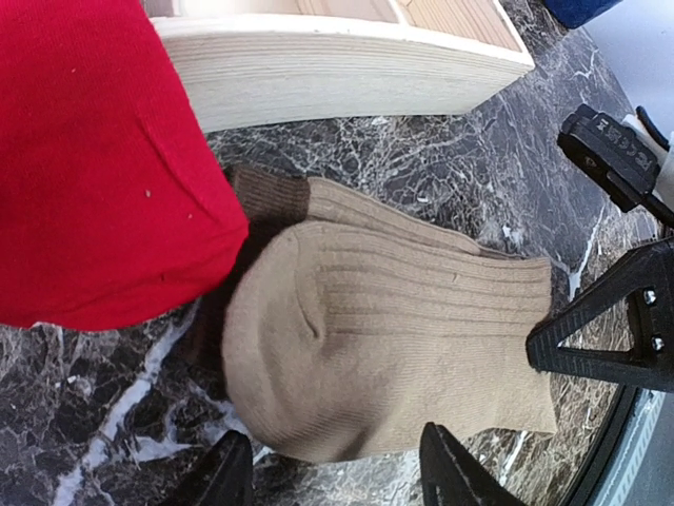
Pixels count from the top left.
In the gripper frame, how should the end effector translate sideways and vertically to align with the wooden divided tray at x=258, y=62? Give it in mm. 21 mm to the left, 96 mm up
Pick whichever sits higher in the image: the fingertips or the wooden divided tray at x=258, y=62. the wooden divided tray at x=258, y=62
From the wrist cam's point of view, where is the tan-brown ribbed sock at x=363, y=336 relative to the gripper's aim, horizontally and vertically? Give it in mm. 10 mm to the right, 9 mm up
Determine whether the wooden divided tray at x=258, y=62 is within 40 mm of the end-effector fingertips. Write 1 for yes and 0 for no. 0
